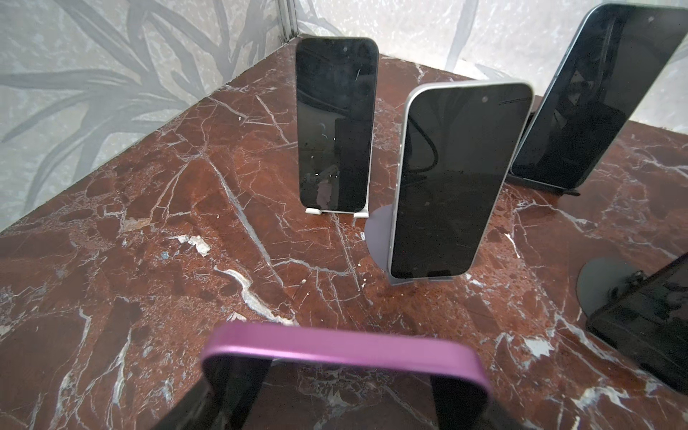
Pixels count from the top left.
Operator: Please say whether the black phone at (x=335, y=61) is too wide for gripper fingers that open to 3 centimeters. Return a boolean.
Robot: True
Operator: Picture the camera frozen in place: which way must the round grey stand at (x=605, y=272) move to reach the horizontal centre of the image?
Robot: left
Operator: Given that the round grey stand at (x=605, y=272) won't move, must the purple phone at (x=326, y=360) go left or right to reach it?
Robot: right
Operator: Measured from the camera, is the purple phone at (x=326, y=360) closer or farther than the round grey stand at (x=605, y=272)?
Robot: closer
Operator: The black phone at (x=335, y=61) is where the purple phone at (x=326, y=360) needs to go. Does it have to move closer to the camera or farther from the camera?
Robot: farther
